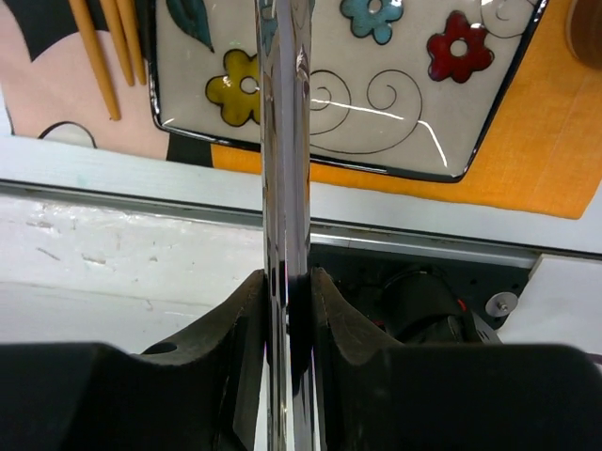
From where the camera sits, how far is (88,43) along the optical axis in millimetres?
219

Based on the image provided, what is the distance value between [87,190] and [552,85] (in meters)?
0.33

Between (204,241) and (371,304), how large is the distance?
151 millimetres

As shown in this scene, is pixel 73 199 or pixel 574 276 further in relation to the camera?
pixel 574 276

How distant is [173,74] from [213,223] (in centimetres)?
11.3

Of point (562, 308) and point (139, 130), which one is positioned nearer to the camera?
point (139, 130)

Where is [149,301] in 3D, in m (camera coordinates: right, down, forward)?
(-0.139, 0.066, 0.334)

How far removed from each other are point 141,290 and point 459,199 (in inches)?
10.81

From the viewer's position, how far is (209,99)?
230mm

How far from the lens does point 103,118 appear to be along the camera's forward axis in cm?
24.4

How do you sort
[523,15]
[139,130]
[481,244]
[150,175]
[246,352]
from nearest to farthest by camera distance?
[246,352], [523,15], [139,130], [150,175], [481,244]

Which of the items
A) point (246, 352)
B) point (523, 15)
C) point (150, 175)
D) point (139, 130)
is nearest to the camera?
point (246, 352)

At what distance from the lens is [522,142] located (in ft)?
0.85

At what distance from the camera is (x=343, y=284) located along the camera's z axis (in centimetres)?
32.8

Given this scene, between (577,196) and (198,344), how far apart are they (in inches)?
12.36

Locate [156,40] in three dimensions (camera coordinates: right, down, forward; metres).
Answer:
(-0.084, -0.107, 0.211)

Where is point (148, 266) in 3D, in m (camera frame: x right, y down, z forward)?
(-0.130, 0.032, 0.311)

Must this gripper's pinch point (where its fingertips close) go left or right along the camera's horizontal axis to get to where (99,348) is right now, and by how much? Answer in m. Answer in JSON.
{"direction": "left", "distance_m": 0.016}

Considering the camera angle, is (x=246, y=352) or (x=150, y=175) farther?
(x=150, y=175)

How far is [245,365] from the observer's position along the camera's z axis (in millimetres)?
98

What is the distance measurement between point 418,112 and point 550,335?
0.28 m

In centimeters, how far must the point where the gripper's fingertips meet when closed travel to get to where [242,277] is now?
17.9

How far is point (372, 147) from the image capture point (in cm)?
24.8

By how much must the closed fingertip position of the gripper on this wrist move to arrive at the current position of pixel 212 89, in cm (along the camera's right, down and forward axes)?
(-5.1, -10.4, 7.8)

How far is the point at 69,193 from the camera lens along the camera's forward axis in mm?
278

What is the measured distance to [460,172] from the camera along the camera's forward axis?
25.6cm

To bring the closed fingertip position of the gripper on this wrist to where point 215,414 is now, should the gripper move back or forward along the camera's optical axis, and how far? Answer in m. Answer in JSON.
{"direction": "back", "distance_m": 0.079}
